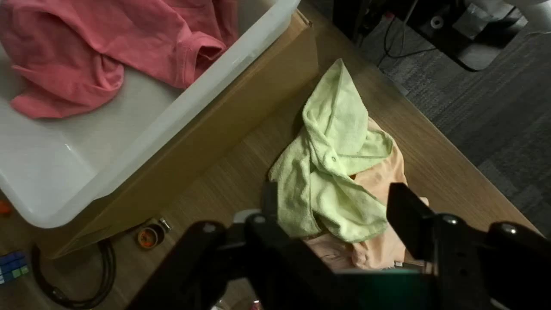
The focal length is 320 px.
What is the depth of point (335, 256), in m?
0.573
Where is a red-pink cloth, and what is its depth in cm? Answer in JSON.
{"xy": [69, 39], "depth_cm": 36.1}
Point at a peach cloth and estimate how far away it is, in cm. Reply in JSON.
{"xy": [370, 254], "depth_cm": 52.3}
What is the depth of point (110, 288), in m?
0.690
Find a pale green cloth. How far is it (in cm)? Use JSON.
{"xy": [335, 149], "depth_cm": 57.6}
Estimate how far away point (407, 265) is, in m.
0.593
